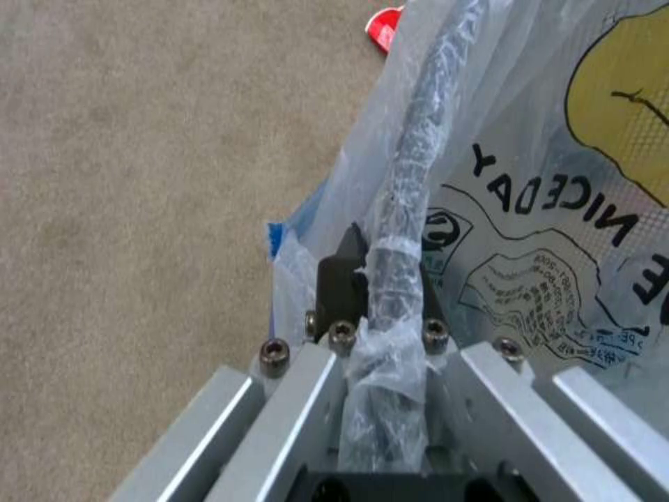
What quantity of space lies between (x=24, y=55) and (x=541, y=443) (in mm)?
691

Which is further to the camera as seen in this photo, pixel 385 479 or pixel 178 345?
pixel 178 345

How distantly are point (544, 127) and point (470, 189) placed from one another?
0.149 feet

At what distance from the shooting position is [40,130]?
44.9cm

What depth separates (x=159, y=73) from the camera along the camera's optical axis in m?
0.515

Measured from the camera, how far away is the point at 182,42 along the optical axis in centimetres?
54.5

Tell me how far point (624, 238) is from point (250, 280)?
1.185 ft

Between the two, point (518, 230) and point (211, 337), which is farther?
point (211, 337)

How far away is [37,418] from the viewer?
33.5 cm

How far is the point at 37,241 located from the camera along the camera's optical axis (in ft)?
1.289

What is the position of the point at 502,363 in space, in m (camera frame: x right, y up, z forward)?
(0.041, -0.021, 0.084)

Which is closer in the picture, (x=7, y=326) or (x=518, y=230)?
(x=518, y=230)

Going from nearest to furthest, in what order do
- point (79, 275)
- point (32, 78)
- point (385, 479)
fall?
point (385, 479)
point (79, 275)
point (32, 78)

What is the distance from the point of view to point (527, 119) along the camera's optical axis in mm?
180

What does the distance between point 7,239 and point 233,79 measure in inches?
12.92

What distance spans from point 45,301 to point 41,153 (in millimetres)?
165

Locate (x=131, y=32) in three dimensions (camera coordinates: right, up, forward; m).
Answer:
(-0.328, 0.265, 0.534)

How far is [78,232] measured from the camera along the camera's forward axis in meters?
0.404

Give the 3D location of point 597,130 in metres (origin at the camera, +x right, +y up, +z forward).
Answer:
(0.138, 0.049, 0.178)

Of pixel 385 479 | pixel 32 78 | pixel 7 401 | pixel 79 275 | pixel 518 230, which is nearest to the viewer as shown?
pixel 385 479

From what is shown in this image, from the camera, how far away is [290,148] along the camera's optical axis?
50.7 centimetres

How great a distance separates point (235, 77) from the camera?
53.7cm

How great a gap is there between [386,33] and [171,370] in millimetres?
531
